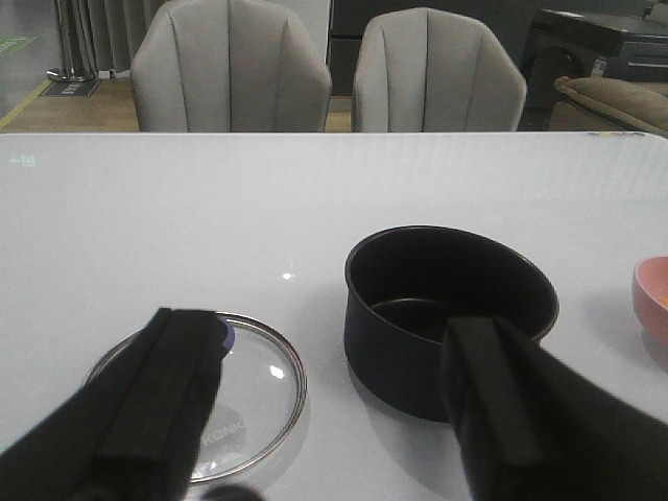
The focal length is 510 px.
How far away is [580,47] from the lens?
6.620 ft

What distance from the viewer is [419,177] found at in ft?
2.634

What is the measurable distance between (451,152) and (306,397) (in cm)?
60.9

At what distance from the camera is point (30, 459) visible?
6.8 cm

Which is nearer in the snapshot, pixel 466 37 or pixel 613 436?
pixel 613 436

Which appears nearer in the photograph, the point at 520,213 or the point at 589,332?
the point at 589,332

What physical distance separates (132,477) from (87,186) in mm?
697

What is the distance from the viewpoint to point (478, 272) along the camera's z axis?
47.7cm

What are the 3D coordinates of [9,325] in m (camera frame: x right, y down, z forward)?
(-0.288, 0.087, 0.458)

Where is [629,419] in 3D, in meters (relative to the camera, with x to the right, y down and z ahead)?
(0.042, 0.027, 0.074)

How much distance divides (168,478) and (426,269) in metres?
0.439

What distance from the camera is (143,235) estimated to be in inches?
23.72

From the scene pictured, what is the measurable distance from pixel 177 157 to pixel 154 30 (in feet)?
1.843

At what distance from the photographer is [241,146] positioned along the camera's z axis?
86.1cm

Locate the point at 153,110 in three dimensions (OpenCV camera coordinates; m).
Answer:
(-0.425, -0.275, 1.208)

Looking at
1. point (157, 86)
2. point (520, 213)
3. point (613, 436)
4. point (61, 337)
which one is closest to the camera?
point (613, 436)

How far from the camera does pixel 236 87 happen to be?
52.36 inches

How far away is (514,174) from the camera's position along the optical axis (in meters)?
0.843

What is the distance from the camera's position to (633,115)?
1577 mm

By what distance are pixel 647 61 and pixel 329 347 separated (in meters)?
1.967

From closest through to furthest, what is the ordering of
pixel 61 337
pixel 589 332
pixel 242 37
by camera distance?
1. pixel 61 337
2. pixel 589 332
3. pixel 242 37

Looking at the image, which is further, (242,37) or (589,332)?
(242,37)

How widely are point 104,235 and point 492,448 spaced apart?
1.939ft
